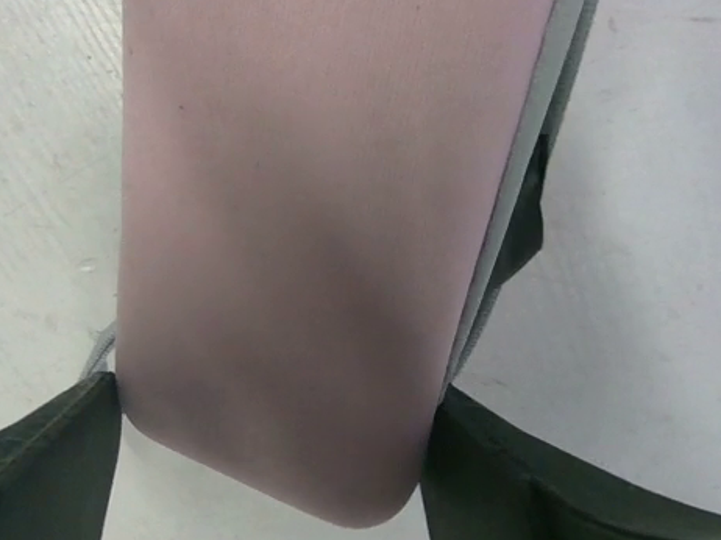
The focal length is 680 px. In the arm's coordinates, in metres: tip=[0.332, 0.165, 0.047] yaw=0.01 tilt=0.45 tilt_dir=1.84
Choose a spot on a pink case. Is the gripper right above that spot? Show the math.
Pink case: at (331, 50)
Where the gripper would land: (265, 389)
Gap right in the image ≈ 0.014 m
Gap up in the image ≈ 0.072 m
Image right, in the arm's axes = (cos(yaw), sin(yaw)) = (cos(0.01), sin(0.01)) = (1.000, 0.010)
Image up, in the arm's axes = (-sin(yaw), cos(yaw)) = (-0.010, 1.000)
Move = gap right · image right + gap up · image up = 0.014 · (1.000, 0.010) + 0.072 · (-0.010, 1.000) = (0.013, 0.072) m
New position = tip + move = (0.332, 0.165) + (0.013, 0.072) = (0.345, 0.237) m
Length of the move = √(0.013² + 0.072²) = 0.073 m
Lined up (within 0.02 m)? 0.073 ≥ 0.02, so no
